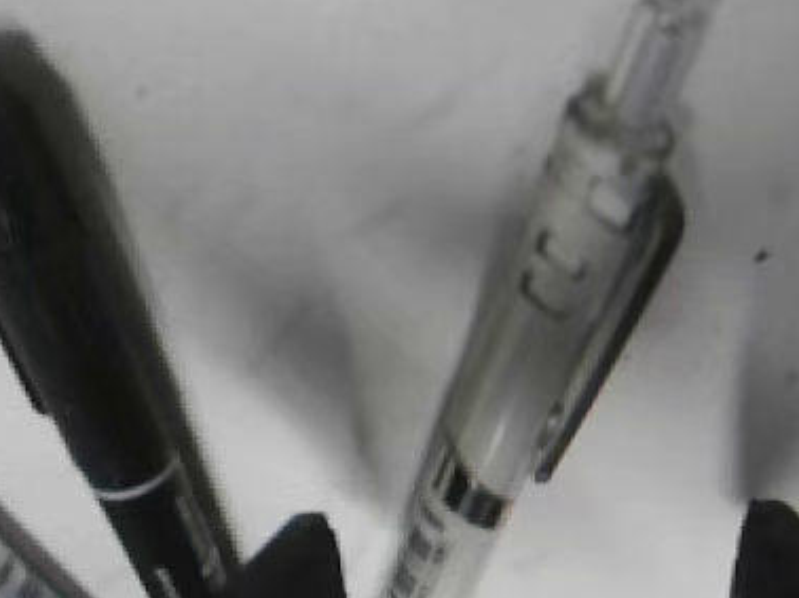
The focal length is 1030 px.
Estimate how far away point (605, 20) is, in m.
0.095
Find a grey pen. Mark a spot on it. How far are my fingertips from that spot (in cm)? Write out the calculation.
Where the fingertips would meet: at (541, 591), depth ≈ 12.1 cm
Grey pen: at (506, 413), depth ≈ 11.3 cm
Ahead = object depth - fingertip depth = 11.3 - 12.1 = -0.8 cm
Right of the fingertips ≈ -0.4 cm
Down from the fingertips ≈ -2.1 cm
Total distance = √(ahead² + right² + down²) = √((-0.8)² + (-0.4)² + (-2.1)²) = 2.3 cm
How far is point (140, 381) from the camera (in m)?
0.118
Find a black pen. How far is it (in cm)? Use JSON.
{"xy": [72, 328], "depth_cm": 10.9}
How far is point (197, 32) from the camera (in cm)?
9.6
